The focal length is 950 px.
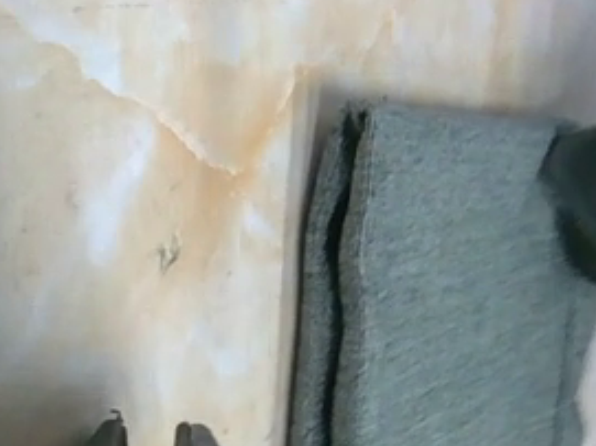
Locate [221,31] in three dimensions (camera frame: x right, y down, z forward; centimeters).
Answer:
(-1.4, -3.2, 16.5)

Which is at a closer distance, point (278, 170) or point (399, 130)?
point (278, 170)

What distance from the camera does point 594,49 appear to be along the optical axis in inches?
15.56

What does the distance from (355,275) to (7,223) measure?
10.3 centimetres

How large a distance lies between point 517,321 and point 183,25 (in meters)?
0.21

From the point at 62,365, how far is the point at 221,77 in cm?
5.9

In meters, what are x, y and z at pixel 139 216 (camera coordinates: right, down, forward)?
(-0.026, -0.001, 0.151)

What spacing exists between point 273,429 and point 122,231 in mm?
71

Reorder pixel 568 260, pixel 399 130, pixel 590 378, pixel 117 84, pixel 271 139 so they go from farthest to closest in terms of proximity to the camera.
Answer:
1. pixel 590 378
2. pixel 568 260
3. pixel 399 130
4. pixel 271 139
5. pixel 117 84

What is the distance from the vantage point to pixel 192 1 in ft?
0.52

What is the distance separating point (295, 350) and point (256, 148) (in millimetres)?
48

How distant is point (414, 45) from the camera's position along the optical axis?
240 mm

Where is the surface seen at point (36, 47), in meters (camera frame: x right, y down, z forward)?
(-0.035, -0.024, 0.127)

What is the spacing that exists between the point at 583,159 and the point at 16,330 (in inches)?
10.20

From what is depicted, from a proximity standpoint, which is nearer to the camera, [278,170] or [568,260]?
[278,170]

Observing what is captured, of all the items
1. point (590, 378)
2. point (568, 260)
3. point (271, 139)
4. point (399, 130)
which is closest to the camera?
point (271, 139)

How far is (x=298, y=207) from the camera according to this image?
19.7cm

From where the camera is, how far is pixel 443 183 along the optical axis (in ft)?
0.83

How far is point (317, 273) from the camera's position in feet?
0.67

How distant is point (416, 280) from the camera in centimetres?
24.8

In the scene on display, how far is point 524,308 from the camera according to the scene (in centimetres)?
33.7

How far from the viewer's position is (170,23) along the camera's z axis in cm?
15.3
